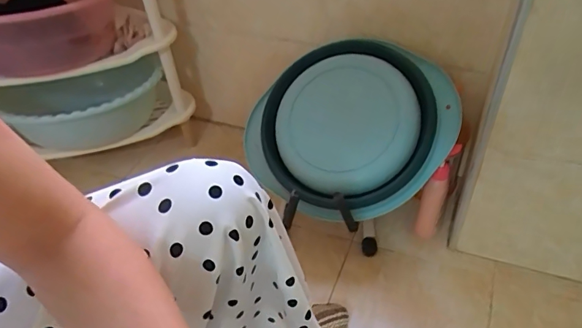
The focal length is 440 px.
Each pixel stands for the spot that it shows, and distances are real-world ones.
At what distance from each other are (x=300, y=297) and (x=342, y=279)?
0.407m

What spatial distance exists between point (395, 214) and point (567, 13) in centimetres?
56.6

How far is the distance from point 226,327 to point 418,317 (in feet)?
1.415

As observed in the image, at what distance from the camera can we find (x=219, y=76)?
116.3 centimetres

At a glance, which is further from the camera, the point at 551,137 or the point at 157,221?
the point at 551,137

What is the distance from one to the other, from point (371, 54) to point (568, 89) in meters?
0.372

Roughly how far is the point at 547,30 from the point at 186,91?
87.7 cm

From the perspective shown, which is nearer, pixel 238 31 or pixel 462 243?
pixel 462 243

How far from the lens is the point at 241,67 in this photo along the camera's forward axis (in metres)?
1.120

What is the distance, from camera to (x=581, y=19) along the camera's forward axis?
1.832 ft

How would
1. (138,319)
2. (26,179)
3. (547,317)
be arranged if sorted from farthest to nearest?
1. (547,317)
2. (138,319)
3. (26,179)

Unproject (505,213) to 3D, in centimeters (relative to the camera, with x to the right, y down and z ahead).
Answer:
(41.1, 9.3, 79.8)

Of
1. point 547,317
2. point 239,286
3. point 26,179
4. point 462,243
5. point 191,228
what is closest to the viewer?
point 26,179

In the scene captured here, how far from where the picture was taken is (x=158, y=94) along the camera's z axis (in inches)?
46.67

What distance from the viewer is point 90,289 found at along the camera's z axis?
0.316 m

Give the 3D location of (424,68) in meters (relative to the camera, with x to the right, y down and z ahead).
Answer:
(0.253, -0.179, 0.813)

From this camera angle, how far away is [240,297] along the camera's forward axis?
452mm

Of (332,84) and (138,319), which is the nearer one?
(138,319)

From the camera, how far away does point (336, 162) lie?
83.0cm

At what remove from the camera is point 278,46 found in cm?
104.9

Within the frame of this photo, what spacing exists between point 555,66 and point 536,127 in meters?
0.094

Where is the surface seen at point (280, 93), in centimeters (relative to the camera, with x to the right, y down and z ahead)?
(-2.0, -14.2, 89.9)

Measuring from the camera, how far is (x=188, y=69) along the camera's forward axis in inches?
46.74
